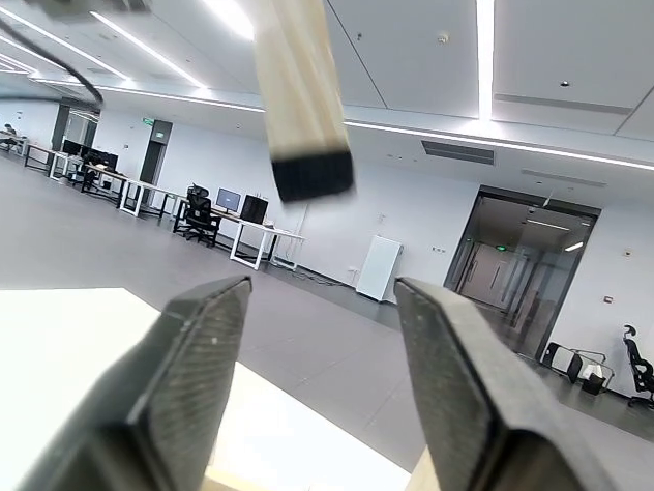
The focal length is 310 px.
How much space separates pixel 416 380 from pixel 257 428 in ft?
1.407

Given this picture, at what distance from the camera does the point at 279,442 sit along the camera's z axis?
41.0 cm

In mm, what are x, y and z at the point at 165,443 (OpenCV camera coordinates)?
(-28, 34, 53)

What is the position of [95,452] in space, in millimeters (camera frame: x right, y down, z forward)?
(-34, 30, 44)

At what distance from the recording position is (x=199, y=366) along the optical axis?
0.065 meters

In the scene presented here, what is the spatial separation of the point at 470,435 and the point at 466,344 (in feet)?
0.052

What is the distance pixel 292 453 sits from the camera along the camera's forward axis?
400mm

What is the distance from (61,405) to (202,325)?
43.9 cm

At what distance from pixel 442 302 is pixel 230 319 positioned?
53mm

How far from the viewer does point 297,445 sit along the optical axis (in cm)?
41.6

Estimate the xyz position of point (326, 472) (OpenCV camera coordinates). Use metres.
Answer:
(-0.001, 0.287, 0.382)

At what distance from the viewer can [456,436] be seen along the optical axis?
2.33 inches

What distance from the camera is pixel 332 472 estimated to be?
1.263ft

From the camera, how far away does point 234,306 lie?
0.084 metres

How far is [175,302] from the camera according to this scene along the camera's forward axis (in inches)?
2.77

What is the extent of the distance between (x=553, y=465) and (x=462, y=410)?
0.015 m

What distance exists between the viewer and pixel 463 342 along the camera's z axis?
6.1cm
